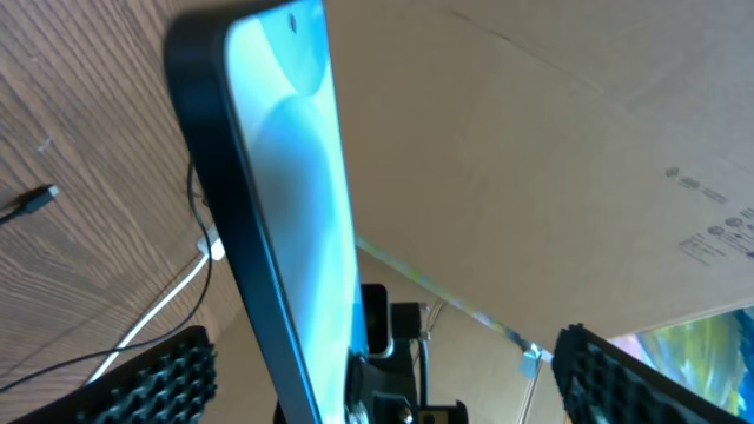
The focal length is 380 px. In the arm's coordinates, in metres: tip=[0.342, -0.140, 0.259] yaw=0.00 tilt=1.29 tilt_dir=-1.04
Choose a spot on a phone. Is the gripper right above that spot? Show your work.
Phone: pixel (247, 51)
Spot straight below the gripper: (328, 321)
Offset right in the picture ≈ 0.034 m (measured parallel to the ground, though from here the point appears left of the landing spot)
Offset up in the picture ≈ 0.051 m
Picture right, in the arm's axes = (cos(yaw), sin(yaw)) = (cos(0.00), sin(0.00)) = (1.000, 0.000)
Picture up, in the arm's axes = (-sin(yaw), cos(yaw)) = (0.000, 1.000)
Move = offset right × picture right + offset up × picture up = 0.034 × (1.000, 0.000) + 0.051 × (0.000, 1.000) = (0.034, 0.051) m
Target = tip + move = (0.342, -0.140) + (0.034, 0.051) = (0.376, -0.089) m
Distance to move = √(0.034² + 0.051²) = 0.061 m
Lined up (within 0.02 m)? 0.061 ≥ 0.02, so no
